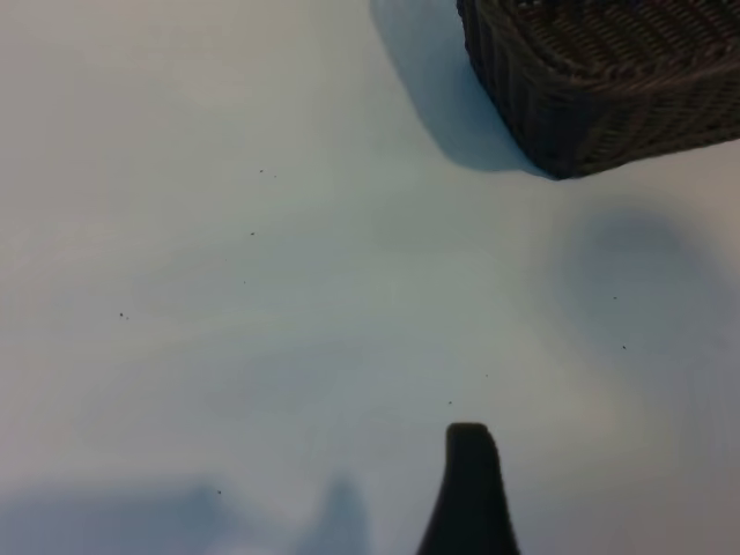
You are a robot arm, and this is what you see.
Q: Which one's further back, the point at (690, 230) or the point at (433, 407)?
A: point at (690, 230)
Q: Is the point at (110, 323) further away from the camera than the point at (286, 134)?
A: no
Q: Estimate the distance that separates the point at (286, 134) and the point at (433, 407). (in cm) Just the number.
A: 15.0
